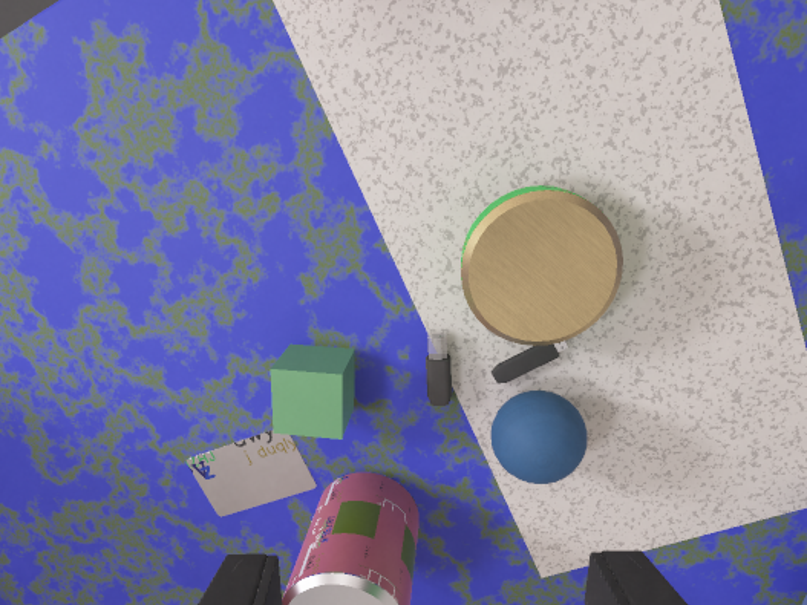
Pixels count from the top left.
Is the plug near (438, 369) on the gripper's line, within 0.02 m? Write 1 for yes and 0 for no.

0

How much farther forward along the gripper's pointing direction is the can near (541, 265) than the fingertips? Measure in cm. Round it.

20 cm.

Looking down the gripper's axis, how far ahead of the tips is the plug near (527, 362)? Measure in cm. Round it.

23 cm.

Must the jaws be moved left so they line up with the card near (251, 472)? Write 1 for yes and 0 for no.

1

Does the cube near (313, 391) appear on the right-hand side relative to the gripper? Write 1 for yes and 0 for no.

0

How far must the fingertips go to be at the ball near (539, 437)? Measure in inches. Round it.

8 in.

